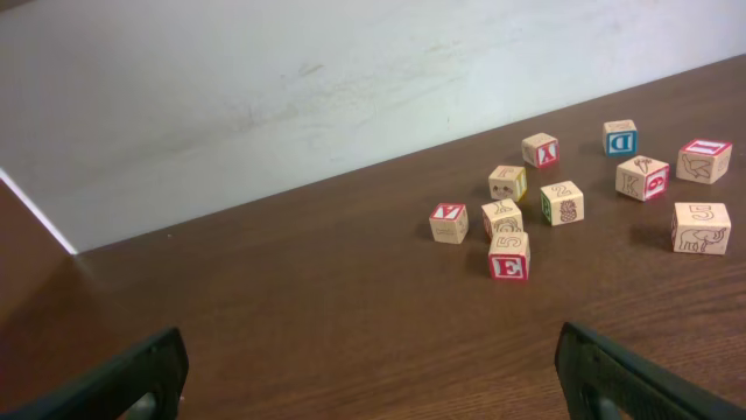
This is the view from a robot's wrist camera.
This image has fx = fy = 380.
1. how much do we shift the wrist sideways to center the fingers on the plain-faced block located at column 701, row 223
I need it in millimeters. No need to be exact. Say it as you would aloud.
Right: two hundred forty-eight millimetres
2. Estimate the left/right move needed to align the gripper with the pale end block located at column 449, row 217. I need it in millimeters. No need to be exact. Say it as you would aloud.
Right: seventy-seven millimetres
